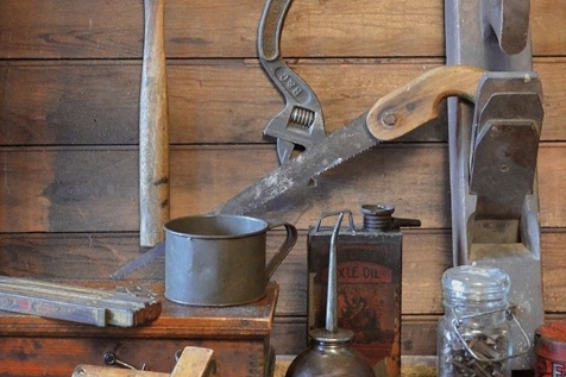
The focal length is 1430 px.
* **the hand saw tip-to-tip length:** 0.5 metres.
